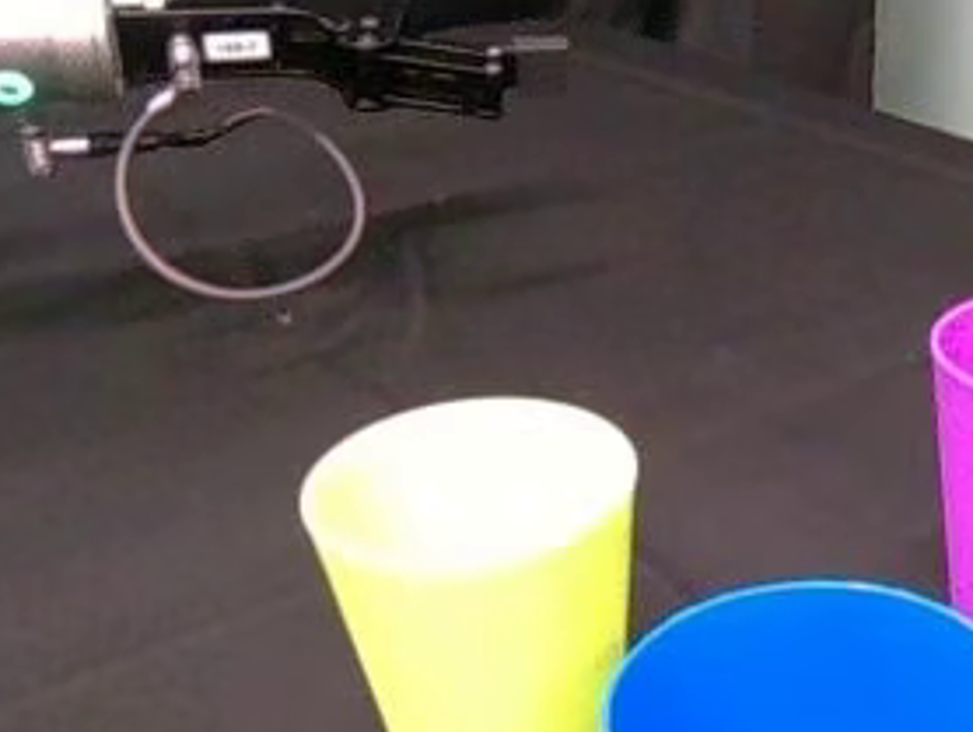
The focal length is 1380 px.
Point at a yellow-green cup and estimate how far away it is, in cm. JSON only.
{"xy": [463, 520], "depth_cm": 29.3}
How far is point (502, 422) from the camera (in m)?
0.289
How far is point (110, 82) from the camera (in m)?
0.456
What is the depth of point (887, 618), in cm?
22.6
